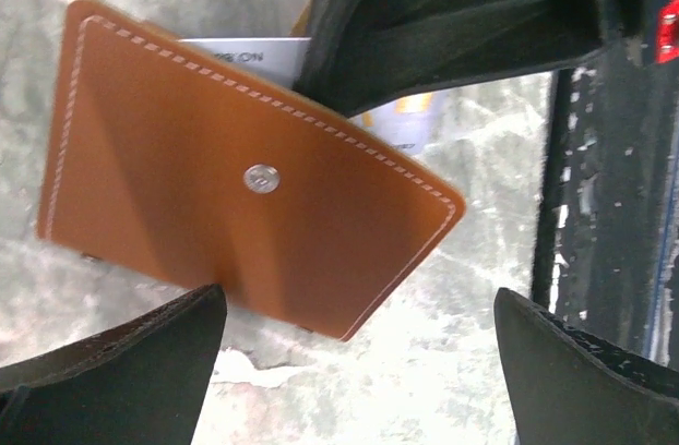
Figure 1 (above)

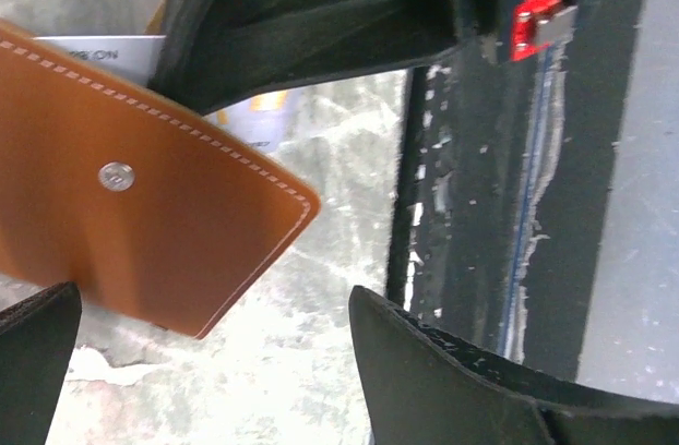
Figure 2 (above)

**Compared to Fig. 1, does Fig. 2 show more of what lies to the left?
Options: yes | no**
no

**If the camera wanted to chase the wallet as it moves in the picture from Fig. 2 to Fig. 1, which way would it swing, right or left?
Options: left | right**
right

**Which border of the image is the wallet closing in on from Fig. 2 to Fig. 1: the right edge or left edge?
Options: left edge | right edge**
right edge

